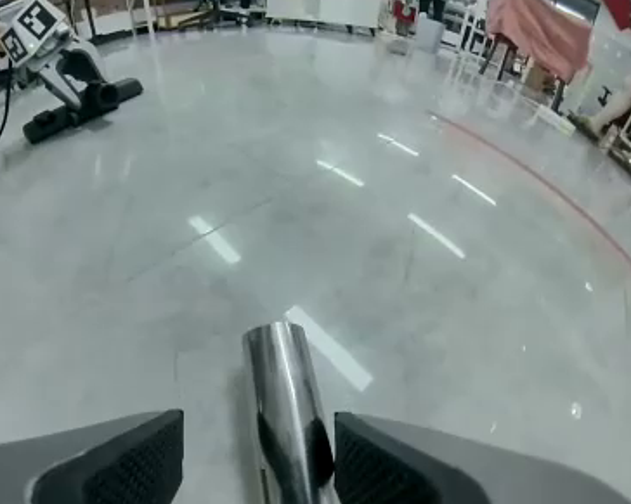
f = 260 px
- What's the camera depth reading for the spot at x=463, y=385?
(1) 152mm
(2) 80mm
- 1
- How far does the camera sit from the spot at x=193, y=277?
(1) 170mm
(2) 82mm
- 1
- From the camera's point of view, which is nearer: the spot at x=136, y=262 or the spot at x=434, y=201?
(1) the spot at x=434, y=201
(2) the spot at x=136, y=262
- 2
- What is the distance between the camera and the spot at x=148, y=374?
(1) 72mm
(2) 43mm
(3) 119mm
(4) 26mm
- 3
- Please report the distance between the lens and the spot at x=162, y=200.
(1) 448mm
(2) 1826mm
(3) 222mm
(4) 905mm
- 3
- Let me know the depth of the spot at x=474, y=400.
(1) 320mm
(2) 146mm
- 2
